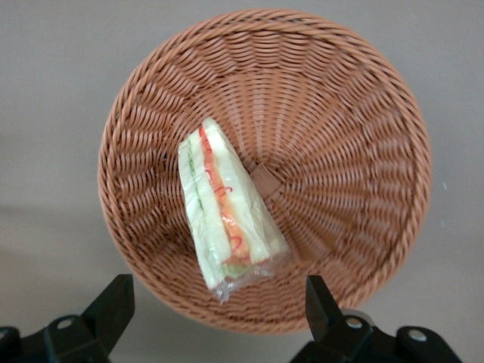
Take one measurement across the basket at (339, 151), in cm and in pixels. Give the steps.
Real size ≈ 28.9 cm
Edge pixels: (112, 237), (416, 103)
Size in pixels = √((416 − 112)² + (237 − 103)²) = 332 px
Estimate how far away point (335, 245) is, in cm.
30.9
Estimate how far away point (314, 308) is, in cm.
12.8
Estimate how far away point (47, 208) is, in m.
0.326
